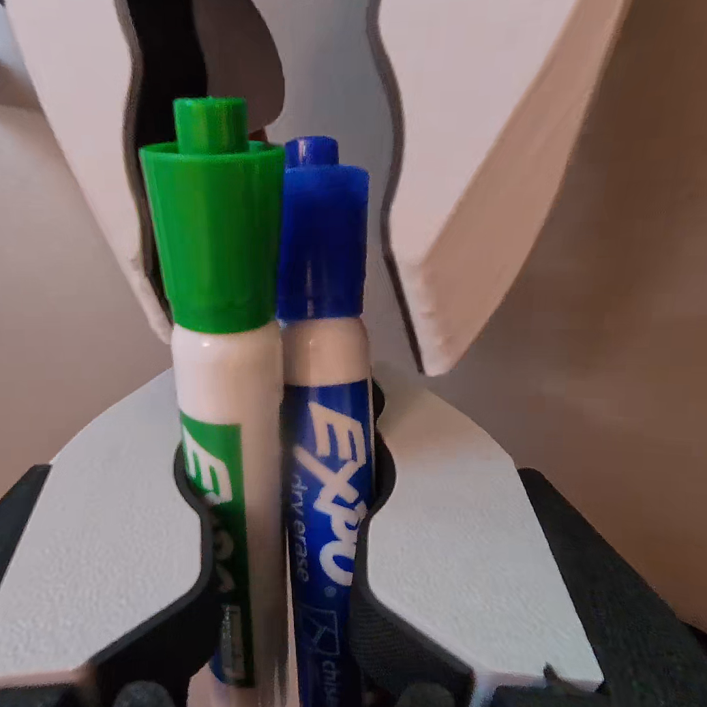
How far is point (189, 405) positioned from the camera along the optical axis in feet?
0.264

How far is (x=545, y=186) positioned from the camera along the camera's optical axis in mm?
68

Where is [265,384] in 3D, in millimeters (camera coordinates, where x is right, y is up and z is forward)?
(-14, -5, 81)

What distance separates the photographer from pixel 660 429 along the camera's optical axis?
0.202 meters

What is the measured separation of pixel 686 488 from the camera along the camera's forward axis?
20.4 centimetres

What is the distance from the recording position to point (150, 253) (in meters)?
0.084

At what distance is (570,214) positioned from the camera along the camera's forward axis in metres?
0.194

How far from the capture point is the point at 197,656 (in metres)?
0.070

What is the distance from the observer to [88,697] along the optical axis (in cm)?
5.6

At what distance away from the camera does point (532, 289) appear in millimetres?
196
